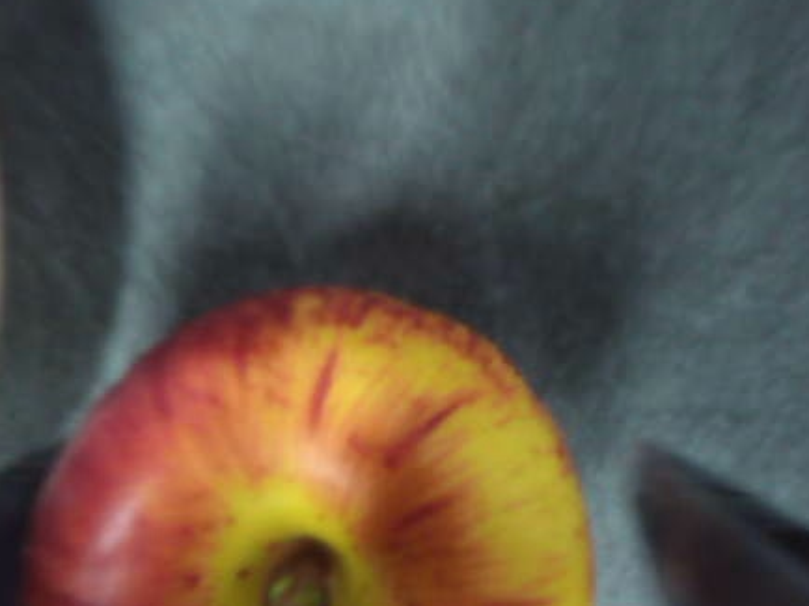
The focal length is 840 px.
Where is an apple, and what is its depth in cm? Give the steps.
Pixel: (319, 495)
Opposite edges: (34, 519), (586, 519)
Size in the image = 586 - 34 = 552 px
Physical size: about 6.4 cm
Depth = focal length * physical size / size in the image = 840 * 6.4 / 552 = 9.7 cm
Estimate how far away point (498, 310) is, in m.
0.151
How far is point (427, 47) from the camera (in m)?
0.147
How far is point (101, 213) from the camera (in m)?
0.153
